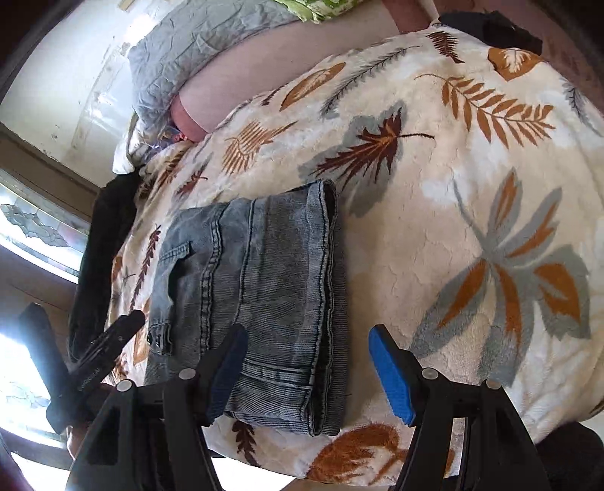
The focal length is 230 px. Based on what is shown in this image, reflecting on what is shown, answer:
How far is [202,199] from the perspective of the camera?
359 mm

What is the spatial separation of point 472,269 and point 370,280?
0.236 feet

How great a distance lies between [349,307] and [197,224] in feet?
0.55

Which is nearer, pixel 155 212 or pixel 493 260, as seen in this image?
pixel 493 260

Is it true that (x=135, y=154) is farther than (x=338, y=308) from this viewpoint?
Yes

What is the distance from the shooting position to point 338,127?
24.4 centimetres

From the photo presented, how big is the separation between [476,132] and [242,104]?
55.1cm

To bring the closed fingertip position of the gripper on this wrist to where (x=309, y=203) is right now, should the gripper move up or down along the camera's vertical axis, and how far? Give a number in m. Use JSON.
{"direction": "up", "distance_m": 0.082}

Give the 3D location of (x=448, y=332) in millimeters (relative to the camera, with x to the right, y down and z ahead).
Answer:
(86, 40, 116)

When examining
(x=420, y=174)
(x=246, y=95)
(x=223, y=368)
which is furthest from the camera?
(x=246, y=95)

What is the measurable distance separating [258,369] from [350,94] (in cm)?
34.7

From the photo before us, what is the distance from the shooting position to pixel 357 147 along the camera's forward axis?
217 millimetres

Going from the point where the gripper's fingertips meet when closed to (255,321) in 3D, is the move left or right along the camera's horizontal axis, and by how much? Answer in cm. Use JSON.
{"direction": "left", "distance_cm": 3.6}

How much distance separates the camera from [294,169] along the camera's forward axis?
0.838ft

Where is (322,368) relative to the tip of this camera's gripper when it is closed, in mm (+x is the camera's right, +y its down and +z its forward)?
(9, 26, 2)

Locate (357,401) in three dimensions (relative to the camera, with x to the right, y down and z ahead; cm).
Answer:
(3.4, 8.9, 13.1)

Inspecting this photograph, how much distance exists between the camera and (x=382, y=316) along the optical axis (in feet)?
0.47

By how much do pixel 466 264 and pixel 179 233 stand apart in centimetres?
26.6

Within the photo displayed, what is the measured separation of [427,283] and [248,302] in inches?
4.90

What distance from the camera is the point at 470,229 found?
12.7 cm

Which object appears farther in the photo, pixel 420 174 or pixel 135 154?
pixel 135 154

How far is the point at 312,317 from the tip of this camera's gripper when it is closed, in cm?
1.7

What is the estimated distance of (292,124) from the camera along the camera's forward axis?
0.30m

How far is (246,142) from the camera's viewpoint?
1.178 feet

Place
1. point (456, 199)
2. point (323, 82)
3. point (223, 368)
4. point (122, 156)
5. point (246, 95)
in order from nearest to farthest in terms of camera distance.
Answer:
point (223, 368) < point (456, 199) < point (323, 82) < point (246, 95) < point (122, 156)

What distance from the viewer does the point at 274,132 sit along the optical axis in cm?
31.6

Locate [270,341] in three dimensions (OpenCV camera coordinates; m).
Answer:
(-0.023, 0.050, 0.147)
